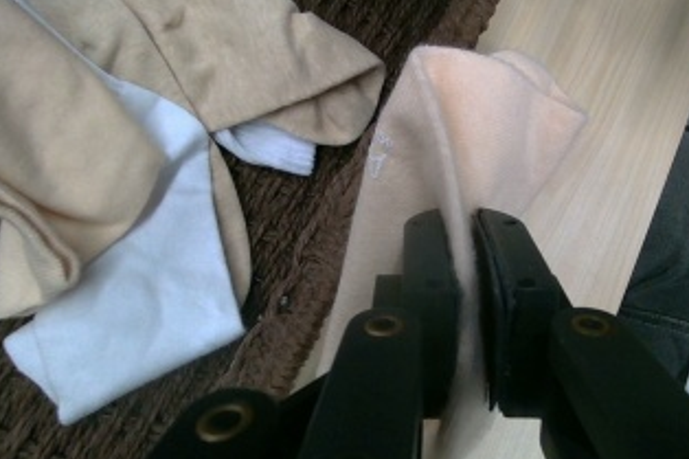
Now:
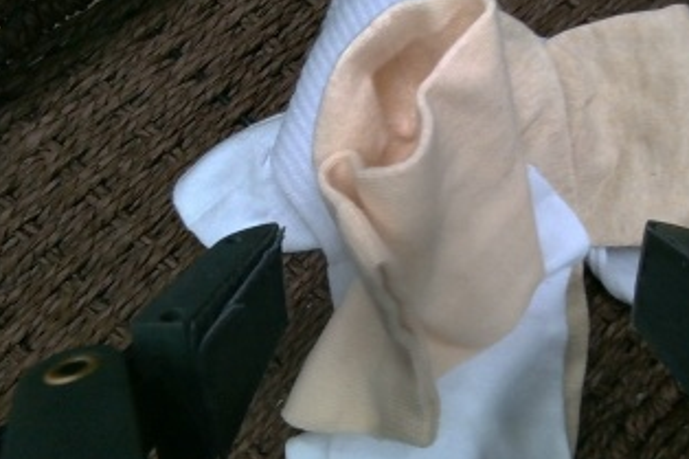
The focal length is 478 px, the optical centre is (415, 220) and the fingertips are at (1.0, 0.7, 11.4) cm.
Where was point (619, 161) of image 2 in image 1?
[218, 63]
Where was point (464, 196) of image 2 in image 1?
[42, 110]
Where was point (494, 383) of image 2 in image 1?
[160, 246]
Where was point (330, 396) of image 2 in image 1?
[14, 288]
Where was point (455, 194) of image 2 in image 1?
[30, 109]
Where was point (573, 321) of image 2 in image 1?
[220, 188]
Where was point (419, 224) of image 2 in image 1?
out of view
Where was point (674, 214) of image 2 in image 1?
[261, 89]
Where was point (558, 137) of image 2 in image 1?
[147, 56]
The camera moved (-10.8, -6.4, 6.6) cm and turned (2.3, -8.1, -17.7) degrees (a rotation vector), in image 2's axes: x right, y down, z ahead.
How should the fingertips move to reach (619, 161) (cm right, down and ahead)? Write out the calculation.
Match in image 1: (218, 63)
Lens distortion: small
Without the rotation = (218, 63) rotated by (-2.3, 8.1, 17.7) degrees = (344, 50)
Disparity in x = 344 - 619 = -275 px
Pixels from centre = 344 - 415 = -71 px
Depth = (focal length * move right - pixels from centre * move ahead) / disparity = (478 * (-10.8) - (-71) * 6.6) / (-275) = (-5162.4 - (-468.6)) / (-275) = -4693.8 / (-275) = 17.1 cm
Right of the camera = (x - centre x) * depth / focal length = (619 - 415) * 17.1 / 478 = 7.3 cm
Down from the camera = (y - centre y) * depth / focal length = (161 - 220) * 17.1 / 478 = -2.1 cm
From the fingertips = (right, down, depth) - fingertips = (7.3, -2.1, 17.1) - (1.0, 0.7, 11.4) = (6.3, -2.8, 5.7) cm
If I closed now, would that point be between the fingertips? no
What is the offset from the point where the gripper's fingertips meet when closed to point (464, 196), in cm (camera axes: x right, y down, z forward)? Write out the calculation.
Match in image 1: (42, 110)
Lens distortion: small
Without the rotation = (42, 110) rotated by (-2.3, 8.1, 17.7) degrees = (185, 51)
Disparity in x = 185 - 464 = -279 px
Pixels from centre = 185 - 415 = -230 px
Depth = (focal length * move right - pixels from centre * move ahead) / disparity = (478 * (-10.8) - (-230) * 6.6) / (-279) = (-5162.4 - (-1518)) / (-279) = -3644.4 / (-279) = 13.1 cm
Right of the camera = (x - centre x) * depth / focal length = (464 - 415) * 13.1 / 478 = 1.3 cm
Down from the camera = (y - centre y) * depth / focal length = (196 - 220) * 13.1 / 478 = -0.7 cm
From the fingertips = (right, down, depth) - fingertips = (1.3, -0.7, 13.1) - (1.0, 0.7, 11.4) = (0.3, -1.4, 1.7) cm
If I closed now, would that point be between the fingertips? no
